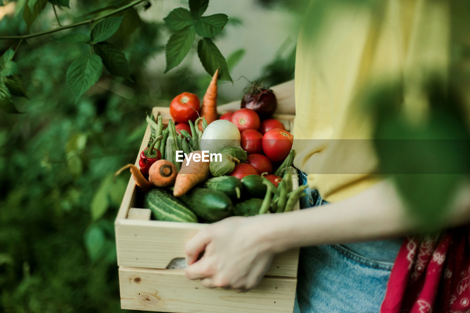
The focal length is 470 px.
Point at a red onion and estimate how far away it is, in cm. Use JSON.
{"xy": [260, 100], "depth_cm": 82.5}
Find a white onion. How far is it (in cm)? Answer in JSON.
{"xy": [220, 136], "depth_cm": 73.5}
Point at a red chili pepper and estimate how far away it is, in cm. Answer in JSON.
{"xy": [149, 157], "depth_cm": 70.8}
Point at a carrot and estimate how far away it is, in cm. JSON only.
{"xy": [210, 101], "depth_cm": 83.8}
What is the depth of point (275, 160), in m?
0.758
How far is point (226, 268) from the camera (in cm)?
57.4
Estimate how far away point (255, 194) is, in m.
0.663
